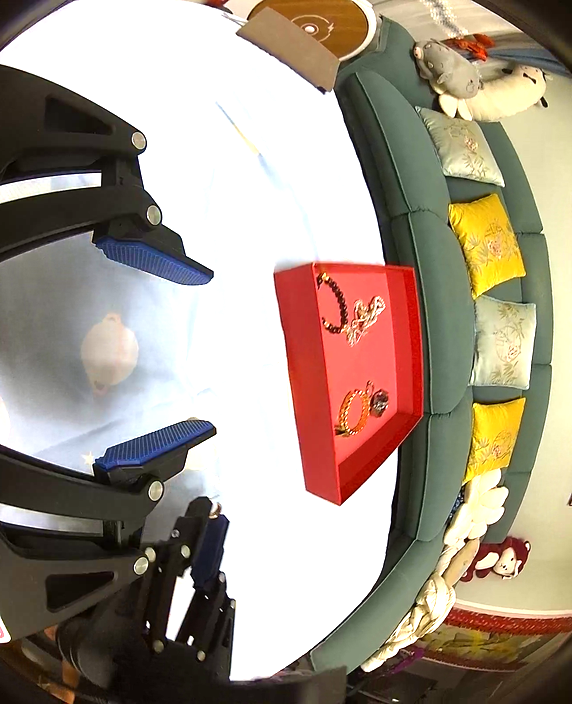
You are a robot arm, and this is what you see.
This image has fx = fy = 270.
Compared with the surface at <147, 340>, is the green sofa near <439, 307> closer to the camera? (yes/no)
No.
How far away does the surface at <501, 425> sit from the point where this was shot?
96.9cm.
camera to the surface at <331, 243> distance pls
29.9cm.
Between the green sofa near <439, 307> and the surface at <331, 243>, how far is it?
65.7cm.
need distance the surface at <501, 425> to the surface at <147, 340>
148.8cm.
